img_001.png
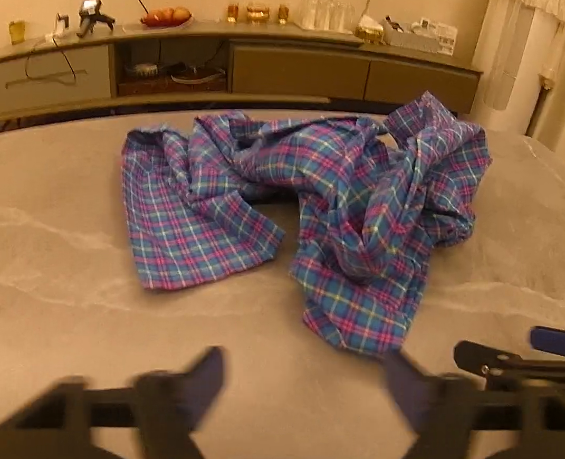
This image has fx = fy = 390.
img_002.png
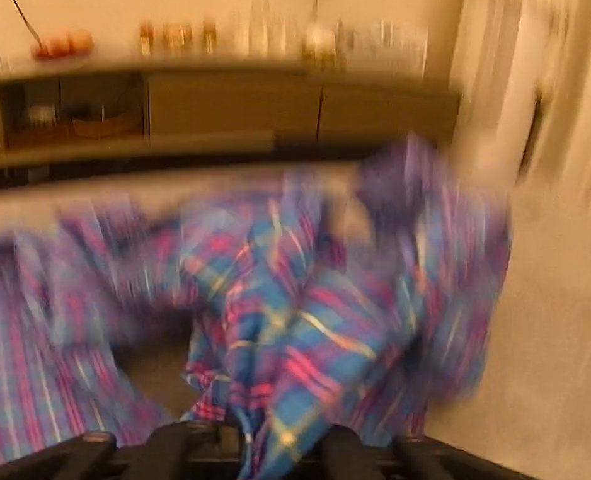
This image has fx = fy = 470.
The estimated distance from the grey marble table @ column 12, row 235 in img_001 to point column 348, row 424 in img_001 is three hundred twenty-six millimetres.
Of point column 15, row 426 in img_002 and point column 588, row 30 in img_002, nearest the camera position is point column 15, row 426 in img_002.
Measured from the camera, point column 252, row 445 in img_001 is one hundred ninety-seven millimetres away.
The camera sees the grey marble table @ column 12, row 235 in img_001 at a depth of three hundred nine millimetres.
